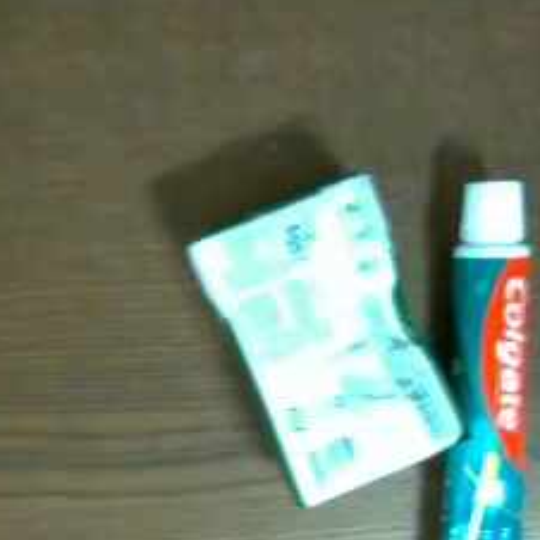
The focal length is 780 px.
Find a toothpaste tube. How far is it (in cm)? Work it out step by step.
Position in the image: (483, 481)
Endpoints: (460, 402), (526, 406)
Apparent span = sqrt((526 - 460)**2 + (406 - 402)**2) = 66 px
Physical span ~ 2.1 cm
Distance = focal length * physical span / apparent span = 780 * 2.1 / 66 = 24.8 cm
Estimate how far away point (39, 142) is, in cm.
24.3
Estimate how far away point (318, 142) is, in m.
0.246
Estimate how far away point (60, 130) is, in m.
0.243
